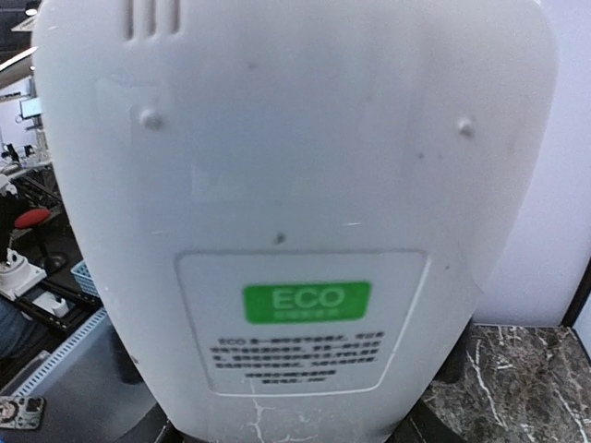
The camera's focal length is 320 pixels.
> If I'm looking through this camera, how far away is the surface at (111, 122)?
Depth: 0.040 m.
> Kindly provide the distance between the surface at (307, 432) and the surface at (333, 55).
Around 0.094 m.
> How far away does the surface at (525, 252) sit from the point where this was shot?
It's roughly 0.577 m from the lens.
> If I drew a straight line from the surface at (309, 402) to the surface at (525, 252), how long would it be?
It's about 0.739 m.
> Please report the distance between the lens and the surface at (497, 272).
I'd say 0.612 m.
> Which is closer: the surface at (333, 55), the surface at (309, 402)?
The closer one is the surface at (333, 55).
